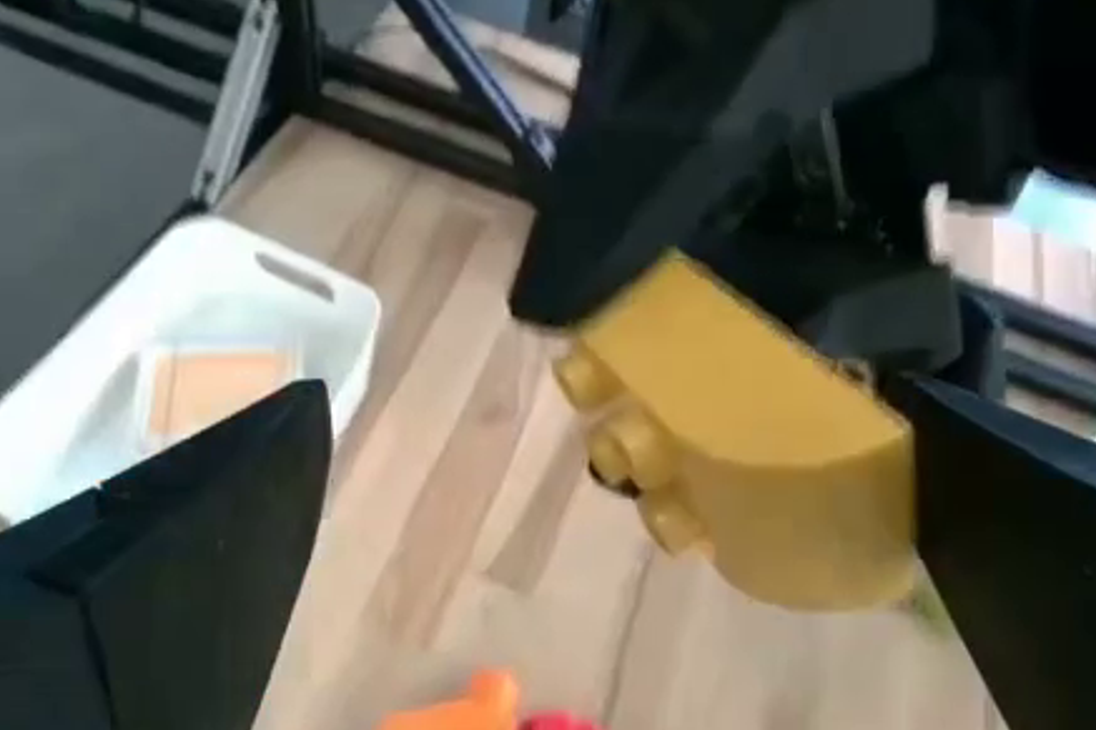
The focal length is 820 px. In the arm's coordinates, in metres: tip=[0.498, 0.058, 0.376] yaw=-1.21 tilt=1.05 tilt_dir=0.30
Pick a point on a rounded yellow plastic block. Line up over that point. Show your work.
Rounded yellow plastic block: pixel (761, 450)
Going straight down, the gripper lands at: (626, 427)
Offset right in the picture ≈ 0.013 m
Offset up in the picture ≈ -0.008 m
Picture right, in the arm's axes = (cos(yaw), sin(yaw)) = (cos(-1.21), sin(-1.21)) = (0.353, -0.936)
Picture up, in the arm's axes = (-sin(yaw), cos(yaw)) = (0.936, 0.353)
Move = offset right * picture right + offset up * picture up = 0.013 * (0.353, -0.936) + (-0.008) * (0.936, 0.353) = (-0.003, -0.015) m
Target = tip + move = (0.498, 0.058) + (-0.003, -0.015) = (0.495, 0.043) m
Distance to move = sqrt((-0.003)^2 + (-0.015)^2) = 0.015 m
Lined up before moving (within 0.02 m)? 0.015 < 0.02, so yes
